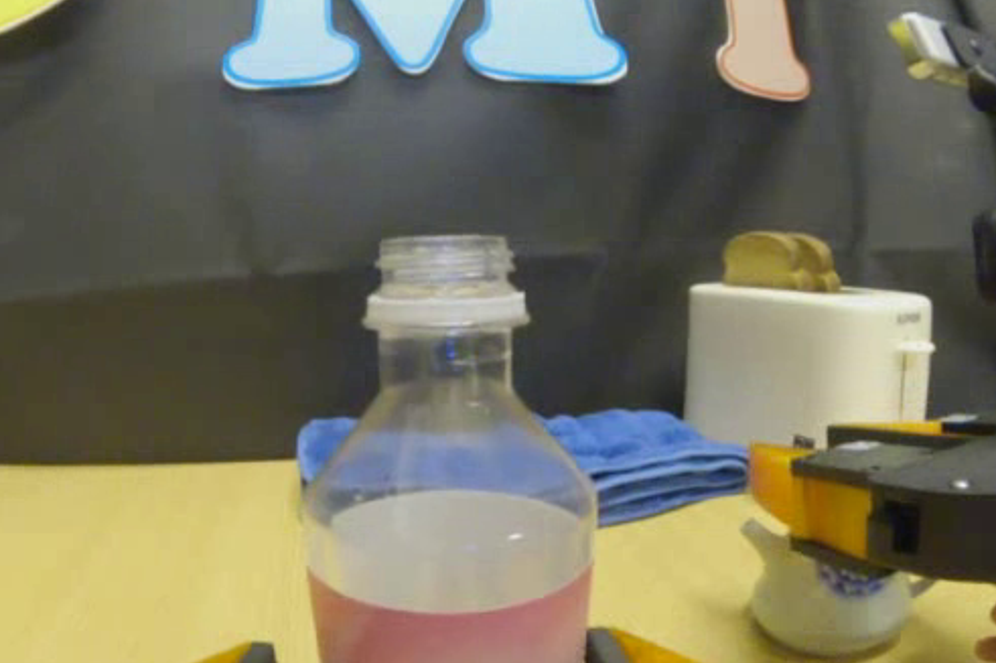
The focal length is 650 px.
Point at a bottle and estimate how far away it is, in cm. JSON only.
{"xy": [445, 499], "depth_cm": 11.4}
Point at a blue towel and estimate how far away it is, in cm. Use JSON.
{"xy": [652, 463], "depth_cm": 42.0}
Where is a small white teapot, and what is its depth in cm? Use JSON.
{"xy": [832, 611], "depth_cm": 21.6}
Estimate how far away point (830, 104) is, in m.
0.543
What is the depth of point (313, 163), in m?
0.515
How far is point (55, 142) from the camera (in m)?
0.492
